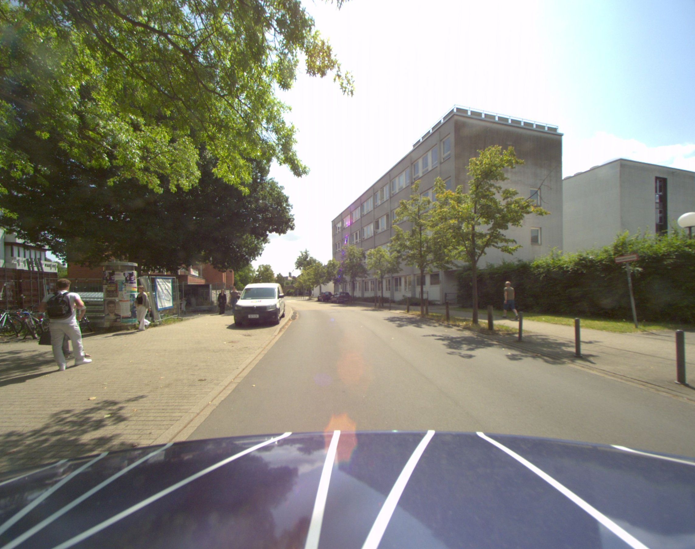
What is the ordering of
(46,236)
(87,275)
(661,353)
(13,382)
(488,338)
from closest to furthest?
(13,382) < (661,353) < (488,338) < (46,236) < (87,275)

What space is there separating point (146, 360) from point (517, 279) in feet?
56.4

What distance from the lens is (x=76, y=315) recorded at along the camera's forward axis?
5.09m

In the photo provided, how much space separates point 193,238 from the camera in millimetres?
22900

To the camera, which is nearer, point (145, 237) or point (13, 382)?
point (13, 382)

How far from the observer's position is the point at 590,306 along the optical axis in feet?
41.8

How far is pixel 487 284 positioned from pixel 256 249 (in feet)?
70.8

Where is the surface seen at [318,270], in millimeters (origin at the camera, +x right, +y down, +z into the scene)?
(-5067, -547, 46787)

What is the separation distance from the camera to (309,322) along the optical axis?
14046 millimetres

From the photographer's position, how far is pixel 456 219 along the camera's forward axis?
10344 mm

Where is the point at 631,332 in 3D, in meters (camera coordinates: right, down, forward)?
(8.71, 1.81, 8.83)

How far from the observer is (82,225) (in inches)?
660

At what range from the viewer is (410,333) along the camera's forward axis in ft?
32.2

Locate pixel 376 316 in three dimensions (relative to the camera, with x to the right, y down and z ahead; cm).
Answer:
(165, 248, 1631)

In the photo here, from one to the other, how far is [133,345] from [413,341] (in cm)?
849

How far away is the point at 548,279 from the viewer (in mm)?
14288

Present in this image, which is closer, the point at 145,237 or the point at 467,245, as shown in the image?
the point at 467,245

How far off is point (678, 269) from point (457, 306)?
1228 cm

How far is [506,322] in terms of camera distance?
12234mm

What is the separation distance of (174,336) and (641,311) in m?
17.4

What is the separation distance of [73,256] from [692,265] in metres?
37.7

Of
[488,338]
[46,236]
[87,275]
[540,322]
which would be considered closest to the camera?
[488,338]
